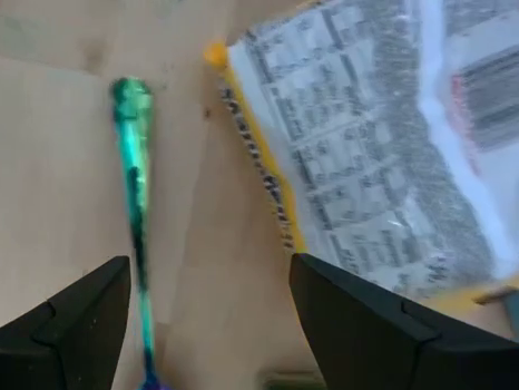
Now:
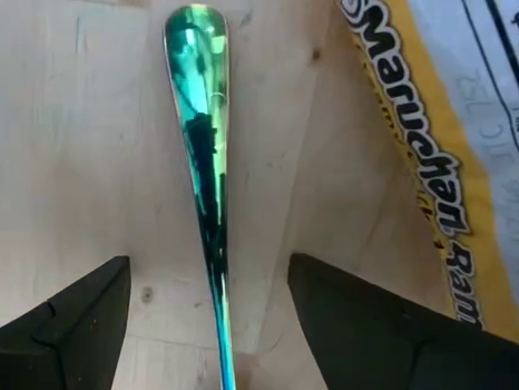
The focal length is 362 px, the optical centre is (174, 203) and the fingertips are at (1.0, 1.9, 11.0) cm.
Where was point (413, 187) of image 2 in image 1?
[266, 198]
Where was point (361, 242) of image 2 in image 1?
[237, 240]
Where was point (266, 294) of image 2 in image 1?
[176, 278]
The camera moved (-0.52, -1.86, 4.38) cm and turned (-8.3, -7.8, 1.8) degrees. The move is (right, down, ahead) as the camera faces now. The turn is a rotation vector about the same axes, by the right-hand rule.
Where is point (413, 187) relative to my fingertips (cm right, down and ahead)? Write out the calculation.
Match in image 1: (266, 198)
Lens distortion: small
Without the rotation = (266, 198) rotated by (8.3, 7.8, -1.8) degrees = (321, 140)
Parallax in x = 321 - 413 = -92 px
Pixels from centre = 321 - 174 = 147 px
Depth = (focal length * move right - pixels from centre * move ahead) / parallax = (362 * (-0.52) - 147 * 4.38) / (-92) = (-188.24 - 643.86) / (-92) = -832.1 / (-92) = 9.0 cm
Right of the camera = (x - centre x) * depth / focal length = (413 - 174) * 9.0 / 362 = 5.9 cm
Down from the camera = (y - centre y) * depth / focal length = (187 - 203) * 9.0 / 362 = -0.4 cm
From the fingertips = (right, down, depth) - fingertips = (5.9, -0.4, 9.0) - (1.0, 1.9, 11.0) = (4.9, -2.3, -2.0) cm
Would the fingertips close on that exact spot? no
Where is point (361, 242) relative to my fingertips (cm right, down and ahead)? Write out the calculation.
Match in image 1: (237, 240)
Lens distortion: small
Without the rotation = (237, 240) rotated by (8.3, 7.8, -1.8) degrees = (289, 185)
Parallax in x = 289 - 361 = -72 px
Pixels from centre = 289 - 174 = 115 px
Depth = (focal length * move right - pixels from centre * move ahead) / parallax = (362 * (-0.52) - 115 * 4.38) / (-72) = (-188.24 - 503.7) / (-72) = -691.94 / (-72) = 9.6 cm
Right of the camera = (x - centre x) * depth / focal length = (361 - 174) * 9.6 / 362 = 5.0 cm
Down from the camera = (y - centre y) * depth / focal length = (242 - 203) * 9.6 / 362 = 1.0 cm
From the fingertips = (right, down, depth) - fingertips = (5.0, 1.0, 9.6) - (1.0, 1.9, 11.0) = (4.0, -0.9, -1.4) cm
Would the fingertips close on that exact spot? maybe
